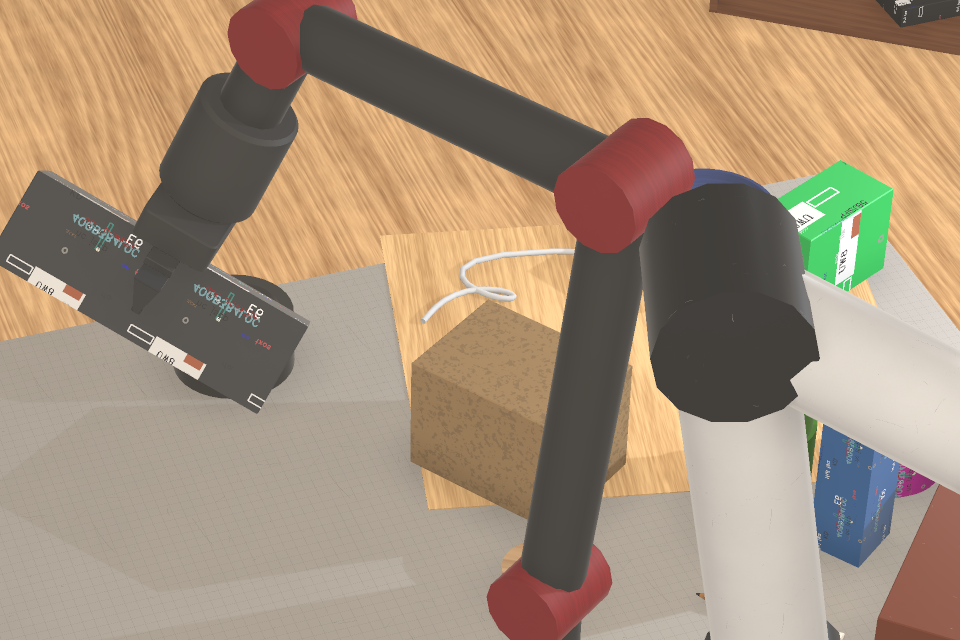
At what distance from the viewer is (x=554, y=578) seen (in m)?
2.007

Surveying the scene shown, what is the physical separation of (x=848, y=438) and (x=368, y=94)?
0.471 meters

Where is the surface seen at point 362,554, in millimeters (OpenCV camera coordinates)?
(-86, 171, 2235)

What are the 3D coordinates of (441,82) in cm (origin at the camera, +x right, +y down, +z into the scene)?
(-2.4, -14.6, 188.6)

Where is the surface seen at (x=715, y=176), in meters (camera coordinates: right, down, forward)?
(0.197, -0.120, 2.561)

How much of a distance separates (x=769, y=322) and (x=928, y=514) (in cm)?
61.8

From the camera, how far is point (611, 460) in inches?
90.29

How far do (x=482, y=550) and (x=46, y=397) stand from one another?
37.6 centimetres

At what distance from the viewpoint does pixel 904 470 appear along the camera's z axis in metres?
2.271

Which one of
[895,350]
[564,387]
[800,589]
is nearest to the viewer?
[895,350]

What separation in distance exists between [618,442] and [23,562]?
448mm

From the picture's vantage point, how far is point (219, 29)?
398.2 cm

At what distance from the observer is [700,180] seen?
8.407ft

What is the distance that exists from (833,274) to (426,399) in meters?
0.390

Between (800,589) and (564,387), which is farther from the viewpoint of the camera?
(564,387)

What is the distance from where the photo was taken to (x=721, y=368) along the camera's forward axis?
1620mm

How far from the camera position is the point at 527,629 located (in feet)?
6.661

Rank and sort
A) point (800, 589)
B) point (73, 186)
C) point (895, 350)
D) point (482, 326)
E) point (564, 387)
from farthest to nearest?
point (482, 326) > point (73, 186) > point (564, 387) > point (800, 589) > point (895, 350)

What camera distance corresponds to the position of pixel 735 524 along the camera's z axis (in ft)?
5.611

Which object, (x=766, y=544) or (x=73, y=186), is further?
(x=73, y=186)

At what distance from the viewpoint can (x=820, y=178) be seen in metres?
2.477

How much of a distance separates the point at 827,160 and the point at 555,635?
1.851 meters

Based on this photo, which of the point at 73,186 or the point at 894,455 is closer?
the point at 894,455
